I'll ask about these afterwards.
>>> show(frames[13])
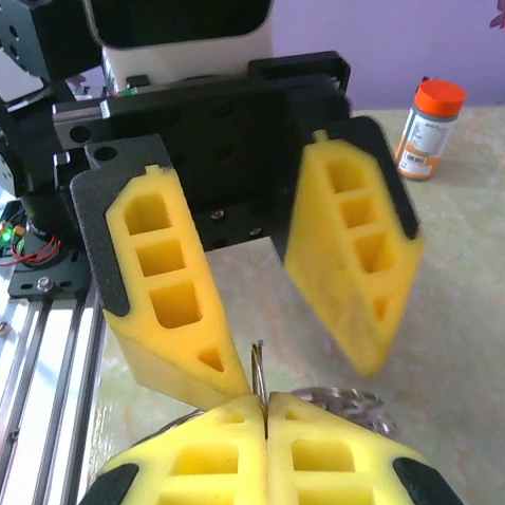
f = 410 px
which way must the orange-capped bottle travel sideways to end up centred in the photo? left
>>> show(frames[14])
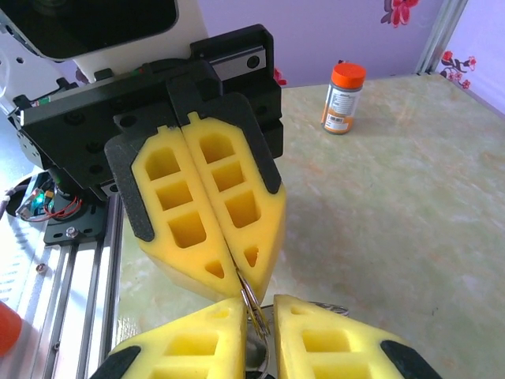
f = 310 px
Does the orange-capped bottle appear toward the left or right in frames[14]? left
